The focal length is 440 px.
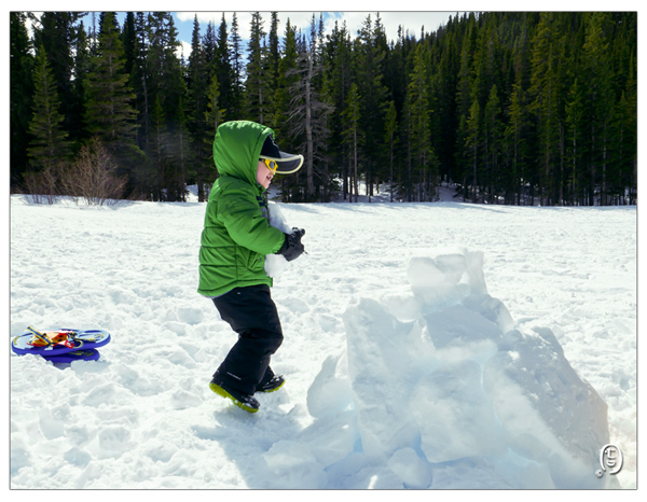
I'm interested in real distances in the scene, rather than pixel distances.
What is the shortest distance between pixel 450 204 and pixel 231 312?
19.9m

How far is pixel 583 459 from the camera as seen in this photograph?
75.0 inches

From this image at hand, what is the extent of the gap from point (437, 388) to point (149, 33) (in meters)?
42.6

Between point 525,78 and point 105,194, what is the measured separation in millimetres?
40091

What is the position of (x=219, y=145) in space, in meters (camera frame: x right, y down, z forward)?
(-0.60, -0.61, 2.52)

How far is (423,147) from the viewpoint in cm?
3459

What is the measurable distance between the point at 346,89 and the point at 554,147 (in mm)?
17118

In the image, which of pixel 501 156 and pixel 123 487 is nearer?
pixel 123 487

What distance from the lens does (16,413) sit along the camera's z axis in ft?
7.64

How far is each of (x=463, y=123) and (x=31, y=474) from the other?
1664 inches

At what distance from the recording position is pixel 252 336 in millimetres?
2508

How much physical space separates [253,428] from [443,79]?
49.1m

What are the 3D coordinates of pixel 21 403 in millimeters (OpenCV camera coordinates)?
(-1680, 848, 2420)

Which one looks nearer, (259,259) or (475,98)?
(259,259)

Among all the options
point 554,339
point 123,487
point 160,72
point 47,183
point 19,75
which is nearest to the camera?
point 123,487

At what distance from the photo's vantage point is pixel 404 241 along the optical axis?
31.2ft

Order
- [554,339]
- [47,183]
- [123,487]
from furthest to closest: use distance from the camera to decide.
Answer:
1. [47,183]
2. [554,339]
3. [123,487]

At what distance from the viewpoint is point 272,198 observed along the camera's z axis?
3091 centimetres

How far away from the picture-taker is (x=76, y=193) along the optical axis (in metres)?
17.3

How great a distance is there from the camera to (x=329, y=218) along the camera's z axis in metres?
15.8

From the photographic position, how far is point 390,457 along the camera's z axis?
200 centimetres

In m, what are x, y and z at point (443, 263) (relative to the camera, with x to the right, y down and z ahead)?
(0.66, 0.07, 2.41)

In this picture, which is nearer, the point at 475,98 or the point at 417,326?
the point at 417,326
